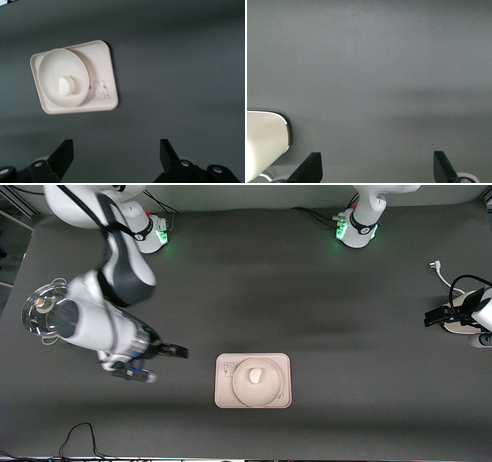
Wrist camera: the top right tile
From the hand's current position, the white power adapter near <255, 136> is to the left.
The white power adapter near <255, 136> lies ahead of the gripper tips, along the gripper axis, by 27.6cm.
